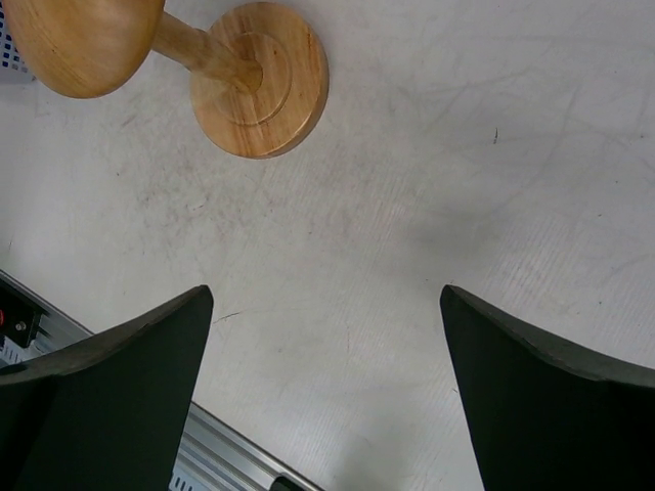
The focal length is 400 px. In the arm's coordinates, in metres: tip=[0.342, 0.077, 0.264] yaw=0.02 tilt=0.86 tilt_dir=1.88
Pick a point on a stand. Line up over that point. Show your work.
Stand: pixel (256, 82)
Going straight down, the gripper lands at: (410, 252)
Gap right in the picture ≈ -0.148 m
Gap up in the picture ≈ 0.168 m
Picture right, in the arm's axes = (cos(yaw), sin(yaw)) = (cos(0.02), sin(0.02)) = (1.000, 0.020)
Picture up, in the arm's axes = (-sin(yaw), cos(yaw)) = (-0.020, 1.000)
Move = gap right · picture right + gap up · picture up = -0.148 · (1.000, 0.020) + 0.168 · (-0.020, 1.000) = (-0.151, 0.165) m
Target = tip + move = (0.342, 0.077) + (-0.151, 0.165) = (0.191, 0.242) m
Length of the move = √((-0.151)² + 0.165²) = 0.224 m
Lined up before the move (within 0.02 m)? 0.224 ≥ 0.02, so no
